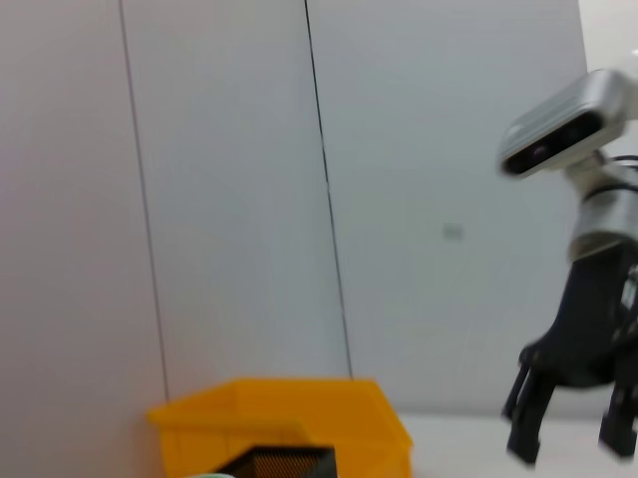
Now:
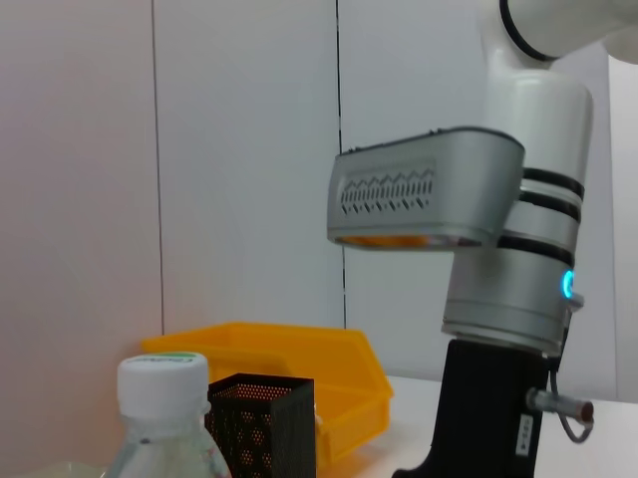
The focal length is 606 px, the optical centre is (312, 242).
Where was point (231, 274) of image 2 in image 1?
[232, 328]
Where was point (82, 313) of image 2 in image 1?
[83, 390]
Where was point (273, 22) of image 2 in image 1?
[253, 68]
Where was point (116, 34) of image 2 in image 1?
[97, 99]
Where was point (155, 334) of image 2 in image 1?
[158, 400]
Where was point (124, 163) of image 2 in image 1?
[115, 229]
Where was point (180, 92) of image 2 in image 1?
[167, 149]
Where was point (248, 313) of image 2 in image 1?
[252, 366]
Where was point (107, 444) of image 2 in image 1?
out of view
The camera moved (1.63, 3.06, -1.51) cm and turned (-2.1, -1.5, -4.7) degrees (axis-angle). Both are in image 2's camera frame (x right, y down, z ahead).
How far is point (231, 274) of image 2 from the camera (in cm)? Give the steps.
Same point in image 1: (232, 328)
Lens distortion: small
Corrected for the turn = (232, 328) rotated by (2.1, 1.5, 4.7) degrees = (243, 299)
Shift in y = 299 − 274 = 25 px
Pixels from centre = 299 − 242 = 57 px
Depth = (focal length × move down − pixels from centre × move ahead) / shift = (606 × 3.06 − 57 × (-1.51)) / 25 = (1854.36 − (-86.07)) / 25 = 1940.43 / 25 = 77.6 cm
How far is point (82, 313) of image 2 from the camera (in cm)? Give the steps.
Same point in image 1: (83, 390)
Lens distortion: small
Corrected for the turn = (83, 390) rotated by (2.1, 1.5, 4.7) degrees = (92, 347)
Shift in y = 347 − 313 = 34 px
Pixels from centre = 347 − 242 = 105 px
Depth = (focal length × move down − pixels from centre × move ahead) / shift = (606 × 3.06 − 105 × (-1.51)) / 34 = (1854.36 − (-158.55)) / 34 = 2012.91 / 34 = 59.2 cm
